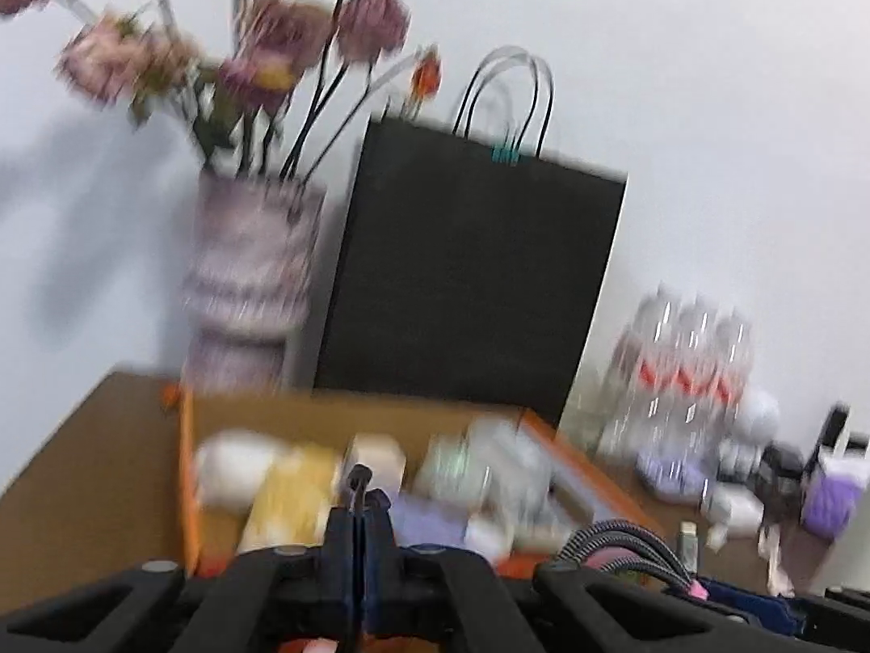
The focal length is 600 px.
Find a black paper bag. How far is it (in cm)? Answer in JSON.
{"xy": [474, 285], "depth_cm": 57.1}
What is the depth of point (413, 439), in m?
0.557
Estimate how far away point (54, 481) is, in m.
0.433
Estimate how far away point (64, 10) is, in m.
0.548
